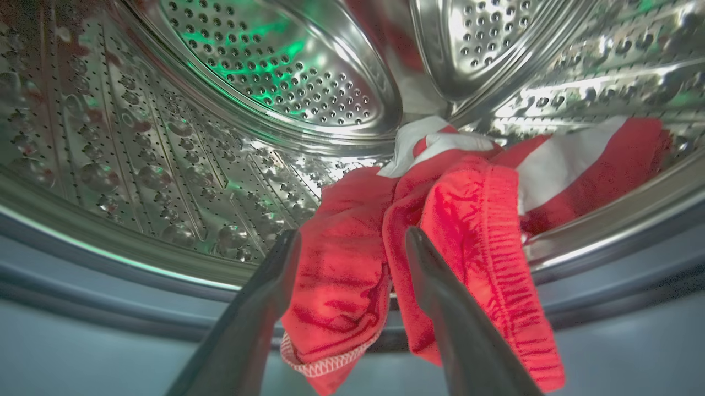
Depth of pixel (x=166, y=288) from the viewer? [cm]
Pixel (x=166, y=288) sits about 14.8 cm away.
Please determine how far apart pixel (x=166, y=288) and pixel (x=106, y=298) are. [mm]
About 27 mm apart.
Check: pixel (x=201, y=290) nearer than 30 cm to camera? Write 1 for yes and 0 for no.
1
